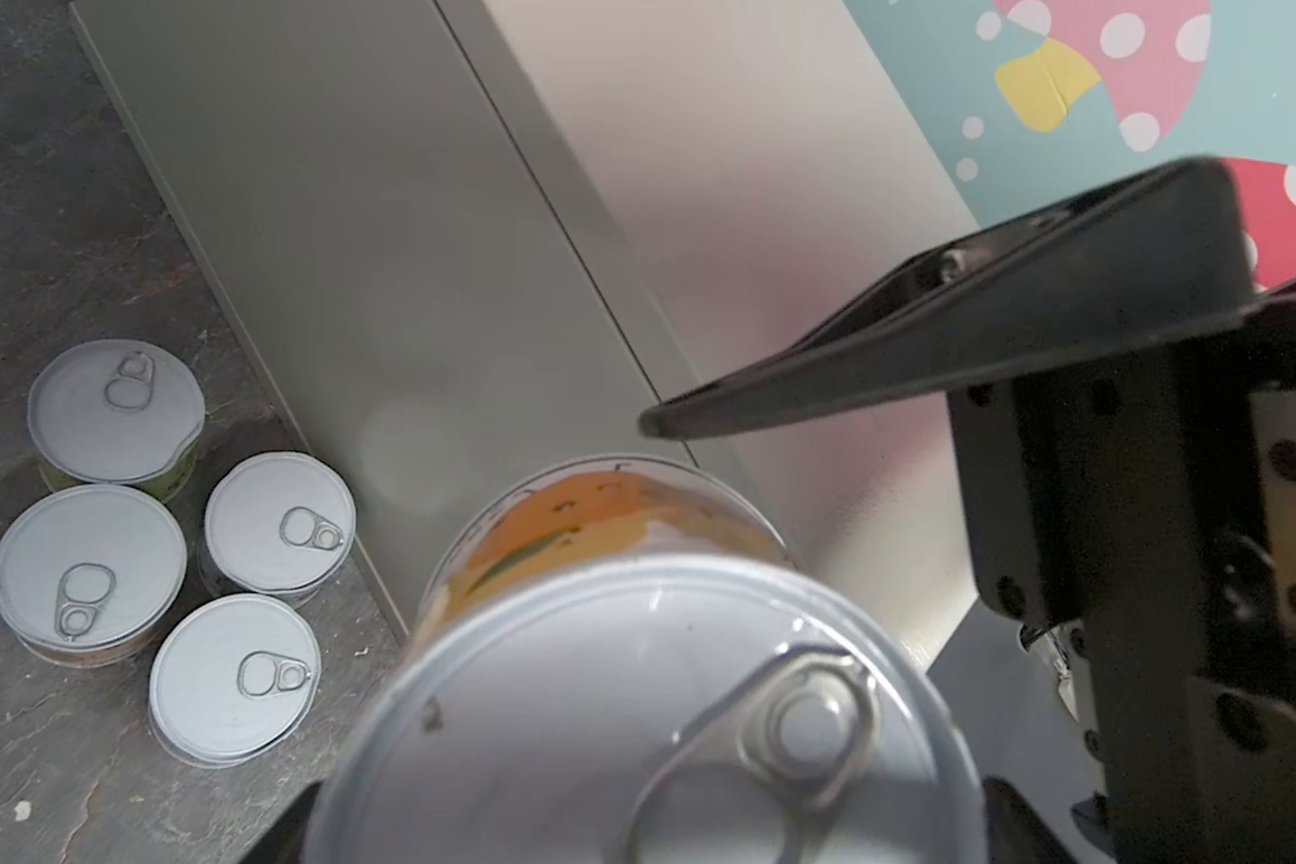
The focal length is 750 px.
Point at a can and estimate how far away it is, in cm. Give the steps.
Pixel: (644, 841)
Edge pixels: (310, 824), (983, 824)
Size in pixels = 983 - 310 = 673 px
Physical size: about 6.9 cm
Distance from the camera = focal length * physical size / size in pixels = 750 * 6.9 / 673 = 7.7 cm
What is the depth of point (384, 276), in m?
0.331
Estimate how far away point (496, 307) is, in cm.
27.8
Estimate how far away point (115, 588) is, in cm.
36.1
